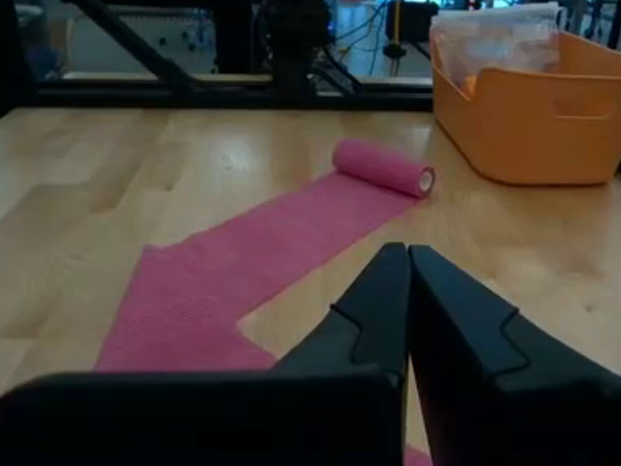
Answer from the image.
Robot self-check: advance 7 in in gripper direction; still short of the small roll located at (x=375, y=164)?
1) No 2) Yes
2
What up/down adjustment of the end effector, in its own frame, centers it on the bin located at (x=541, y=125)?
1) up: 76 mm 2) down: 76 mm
2
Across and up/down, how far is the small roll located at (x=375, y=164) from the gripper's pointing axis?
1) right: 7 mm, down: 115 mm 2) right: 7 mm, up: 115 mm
1
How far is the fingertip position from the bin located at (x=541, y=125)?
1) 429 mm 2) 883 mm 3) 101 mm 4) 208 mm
1
